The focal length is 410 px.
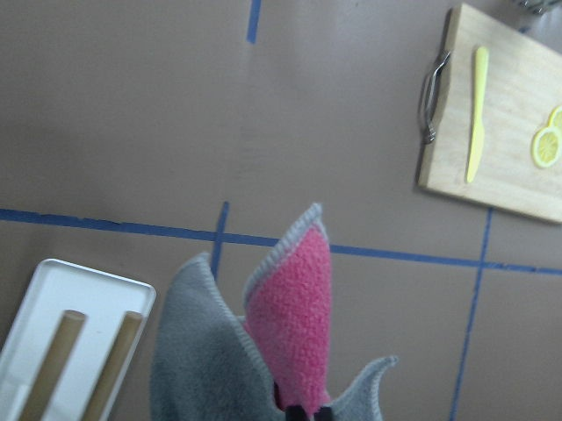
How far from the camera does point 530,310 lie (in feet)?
2.155

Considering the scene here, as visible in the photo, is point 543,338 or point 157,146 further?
point 543,338

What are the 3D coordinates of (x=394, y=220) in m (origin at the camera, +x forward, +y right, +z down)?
(0.526, 0.146, 0.010)

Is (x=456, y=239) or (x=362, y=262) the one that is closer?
(x=362, y=262)

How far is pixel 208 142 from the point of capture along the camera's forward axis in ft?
1.371

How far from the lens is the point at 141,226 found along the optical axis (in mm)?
399

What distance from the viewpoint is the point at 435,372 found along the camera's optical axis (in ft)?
1.910

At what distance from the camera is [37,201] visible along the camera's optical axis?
36.0cm

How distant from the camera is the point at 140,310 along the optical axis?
0.405 m

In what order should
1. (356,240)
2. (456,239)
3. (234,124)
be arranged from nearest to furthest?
1. (234,124)
2. (356,240)
3. (456,239)

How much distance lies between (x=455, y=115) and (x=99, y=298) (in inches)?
18.57

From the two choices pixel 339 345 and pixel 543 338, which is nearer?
pixel 339 345

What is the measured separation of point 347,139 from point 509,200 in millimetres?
281

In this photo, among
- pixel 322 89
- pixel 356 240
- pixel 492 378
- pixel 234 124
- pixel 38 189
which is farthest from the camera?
pixel 492 378

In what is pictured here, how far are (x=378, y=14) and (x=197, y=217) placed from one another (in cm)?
32.3

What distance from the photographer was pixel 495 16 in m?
0.564

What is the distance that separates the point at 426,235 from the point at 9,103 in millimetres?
488

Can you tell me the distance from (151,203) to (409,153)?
325mm

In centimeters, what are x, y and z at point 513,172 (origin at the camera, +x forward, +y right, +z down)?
(58.7, 33.3, -5.8)

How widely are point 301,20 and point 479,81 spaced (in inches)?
10.08

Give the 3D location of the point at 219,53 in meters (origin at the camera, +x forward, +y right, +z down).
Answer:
(0.414, -0.062, -0.162)

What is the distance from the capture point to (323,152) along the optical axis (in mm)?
474

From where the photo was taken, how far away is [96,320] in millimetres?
389
